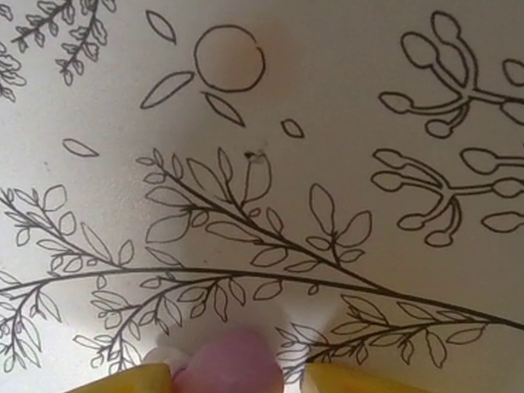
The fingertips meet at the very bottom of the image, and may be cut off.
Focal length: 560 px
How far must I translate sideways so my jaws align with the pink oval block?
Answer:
Left by 0.1 centimeters.
